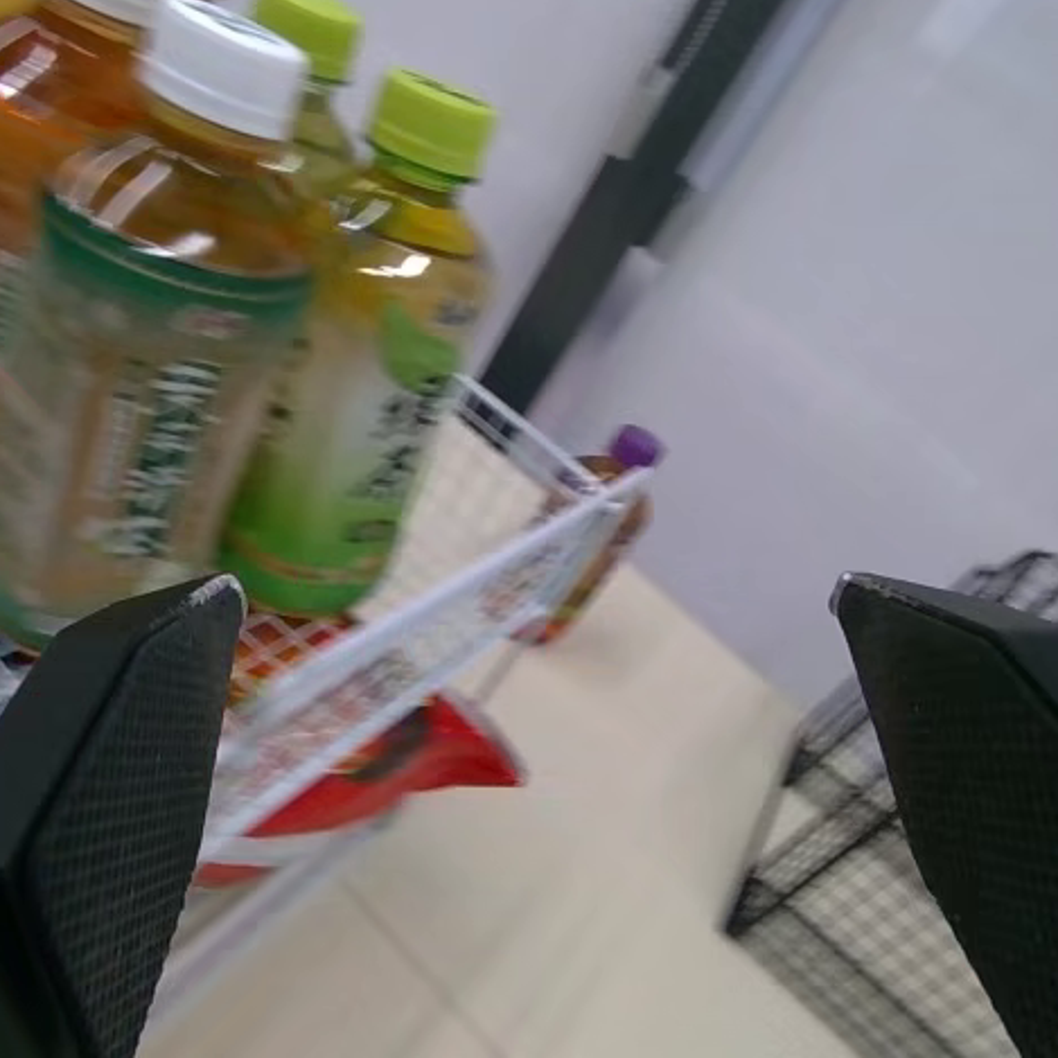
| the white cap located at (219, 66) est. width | 2.9 centimeters. |
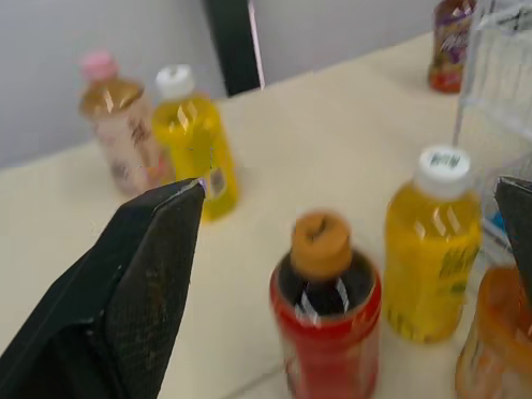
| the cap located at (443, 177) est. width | 2.8 centimeters. |
